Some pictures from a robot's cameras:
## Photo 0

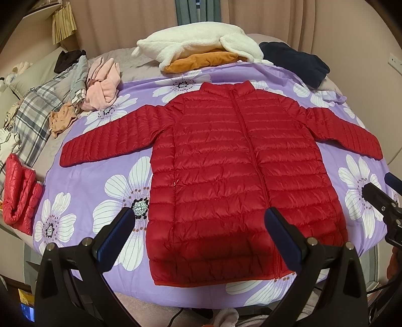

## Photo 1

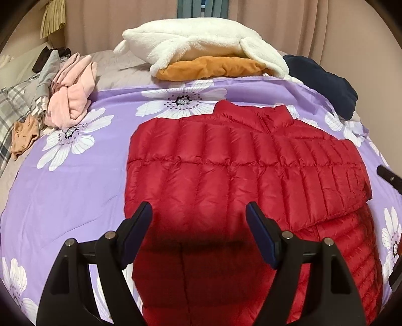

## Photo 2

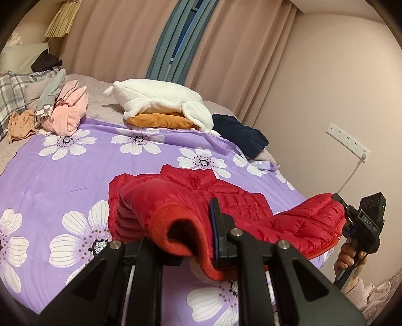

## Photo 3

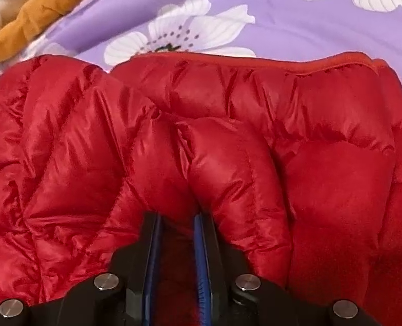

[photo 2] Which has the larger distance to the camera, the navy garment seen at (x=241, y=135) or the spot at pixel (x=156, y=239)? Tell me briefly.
Farther: the navy garment seen at (x=241, y=135)
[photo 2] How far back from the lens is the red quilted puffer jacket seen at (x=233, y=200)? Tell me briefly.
Approximately 454 millimetres.
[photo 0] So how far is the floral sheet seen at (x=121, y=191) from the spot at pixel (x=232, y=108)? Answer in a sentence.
They're about 360 millimetres apart.
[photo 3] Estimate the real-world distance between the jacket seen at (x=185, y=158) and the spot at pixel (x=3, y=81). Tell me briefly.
Around 112 millimetres, point to point.
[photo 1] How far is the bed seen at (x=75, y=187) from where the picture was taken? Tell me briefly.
Roughly 203 millimetres from the viewpoint.
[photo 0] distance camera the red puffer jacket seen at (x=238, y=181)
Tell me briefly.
265 millimetres, roughly.
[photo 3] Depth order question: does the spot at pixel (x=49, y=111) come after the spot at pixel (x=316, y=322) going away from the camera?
Yes
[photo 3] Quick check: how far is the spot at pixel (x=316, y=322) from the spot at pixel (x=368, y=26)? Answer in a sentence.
They're about 264 millimetres apart.
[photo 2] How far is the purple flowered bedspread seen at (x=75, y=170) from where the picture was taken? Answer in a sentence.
The depth is 351 millimetres.
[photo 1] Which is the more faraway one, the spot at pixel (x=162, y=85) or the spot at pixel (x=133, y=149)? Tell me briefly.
The spot at pixel (x=162, y=85), I'd say.
